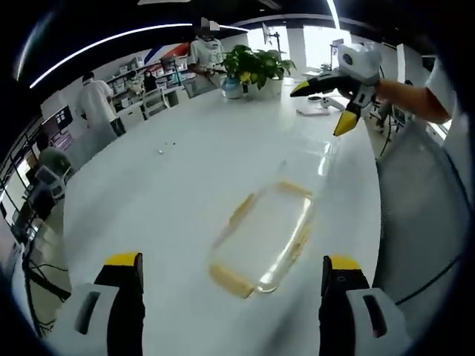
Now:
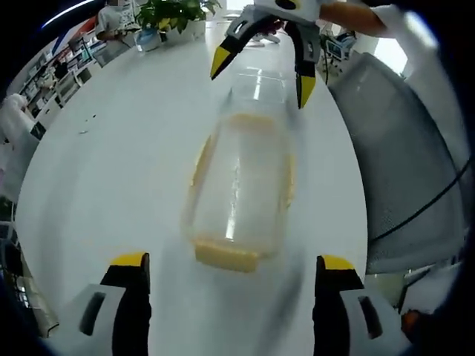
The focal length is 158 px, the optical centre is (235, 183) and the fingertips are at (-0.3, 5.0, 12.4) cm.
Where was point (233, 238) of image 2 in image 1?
[240, 269]
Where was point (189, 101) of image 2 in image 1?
[251, 159]
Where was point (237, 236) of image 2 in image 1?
[244, 268]
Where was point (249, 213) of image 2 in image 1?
[260, 256]
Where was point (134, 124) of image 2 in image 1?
[203, 162]
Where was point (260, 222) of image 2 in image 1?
[267, 262]
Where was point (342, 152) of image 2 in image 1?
[368, 225]
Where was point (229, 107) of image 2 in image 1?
[278, 175]
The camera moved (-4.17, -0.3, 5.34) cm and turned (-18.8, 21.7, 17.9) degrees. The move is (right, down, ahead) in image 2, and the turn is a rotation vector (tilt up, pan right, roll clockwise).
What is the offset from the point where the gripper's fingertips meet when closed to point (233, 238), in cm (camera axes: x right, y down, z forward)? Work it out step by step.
Match in image 1: (240, 269)
Lens distortion: too large to triangulate
Depth by eye ≈ 15.9 cm
Right of the camera ≈ -0.1 cm
Down from the camera ≈ 5.9 cm
Offset = (right, down, depth) − fingertips = (-0.1, 5.9, 15.9) − (-0.3, 5.0, 12.4) = (0.2, 0.9, 3.5) cm
Between the fingers? no
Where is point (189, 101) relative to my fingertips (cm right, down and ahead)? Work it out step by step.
Match in image 1: (251, 159)
Lens distortion: too large to triangulate
Depth by eye ≈ 25.3 cm
Right of the camera ≈ -8.4 cm
Down from the camera ≈ -15.0 cm
Offset = (right, down, depth) − fingertips = (-8.4, -15.0, 25.3) − (-0.3, 5.0, 12.4) = (-8.1, -20.0, 12.9) cm
Between the fingers? no
